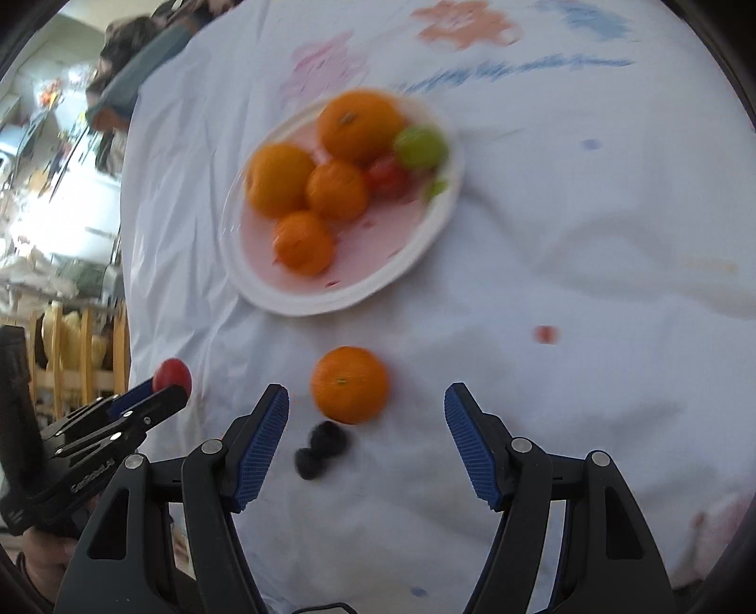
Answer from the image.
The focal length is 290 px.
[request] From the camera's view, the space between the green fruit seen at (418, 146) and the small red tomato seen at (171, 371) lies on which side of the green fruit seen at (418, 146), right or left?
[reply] left
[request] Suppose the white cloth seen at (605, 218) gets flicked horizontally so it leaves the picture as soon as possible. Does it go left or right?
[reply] right
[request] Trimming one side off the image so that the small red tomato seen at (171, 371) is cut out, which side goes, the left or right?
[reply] left
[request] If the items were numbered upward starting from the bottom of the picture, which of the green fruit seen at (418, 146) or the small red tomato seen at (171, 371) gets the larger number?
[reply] the green fruit
